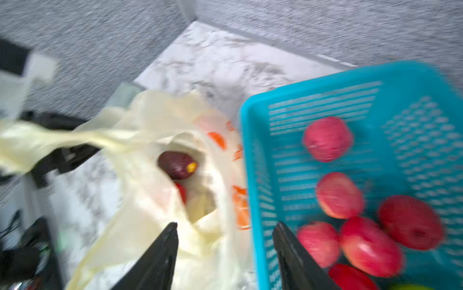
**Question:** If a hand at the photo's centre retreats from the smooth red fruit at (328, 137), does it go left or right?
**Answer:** left

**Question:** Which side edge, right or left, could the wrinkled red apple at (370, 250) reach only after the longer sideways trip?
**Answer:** left

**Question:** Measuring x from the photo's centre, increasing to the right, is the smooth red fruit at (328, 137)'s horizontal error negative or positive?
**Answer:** positive

